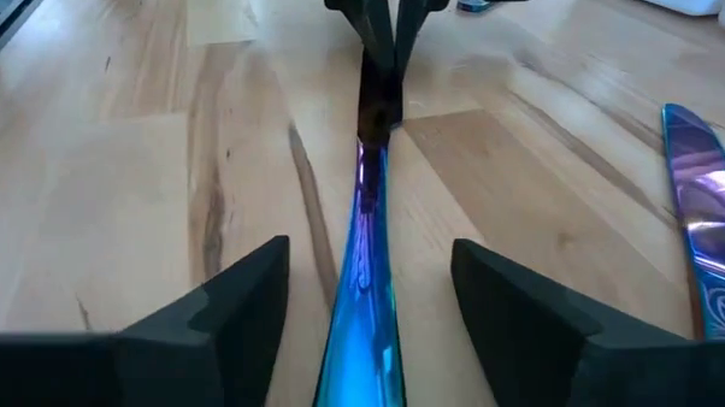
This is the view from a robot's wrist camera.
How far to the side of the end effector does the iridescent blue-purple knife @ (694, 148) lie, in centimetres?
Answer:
Right: 12.9 centimetres.
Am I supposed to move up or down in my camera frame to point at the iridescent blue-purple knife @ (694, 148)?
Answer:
Up.
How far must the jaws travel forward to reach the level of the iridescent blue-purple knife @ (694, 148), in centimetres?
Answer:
5.3 centimetres.
